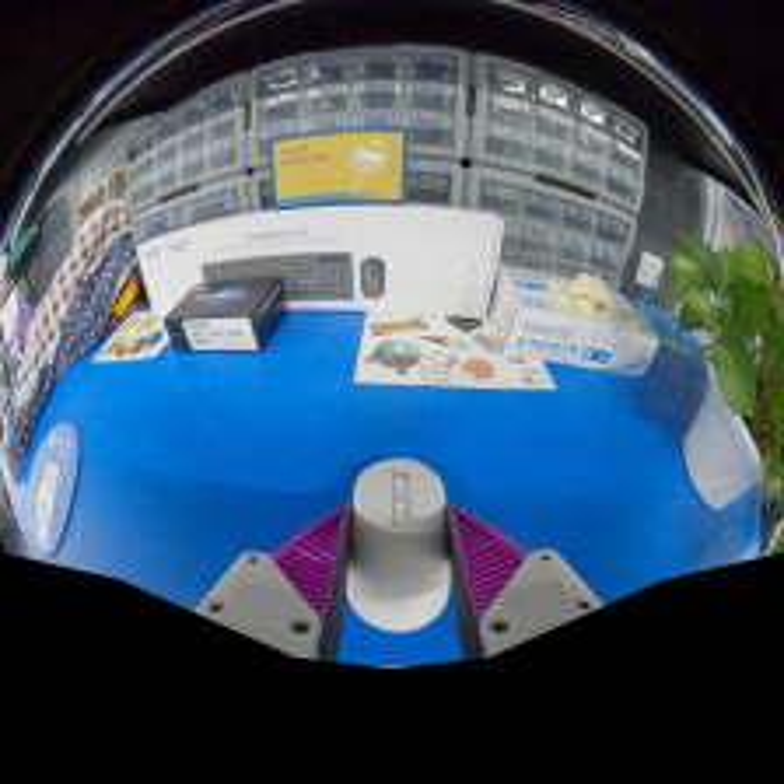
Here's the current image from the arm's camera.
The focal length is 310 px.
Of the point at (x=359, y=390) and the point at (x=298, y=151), the point at (x=359, y=390) is lower.
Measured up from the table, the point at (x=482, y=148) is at 8.7 inches.
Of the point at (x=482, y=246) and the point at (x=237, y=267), the point at (x=482, y=246) is higher.
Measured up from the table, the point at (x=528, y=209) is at 5.7 inches.
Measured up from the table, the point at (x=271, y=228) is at 4.7 inches.
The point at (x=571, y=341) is 1.4 inches above the table.
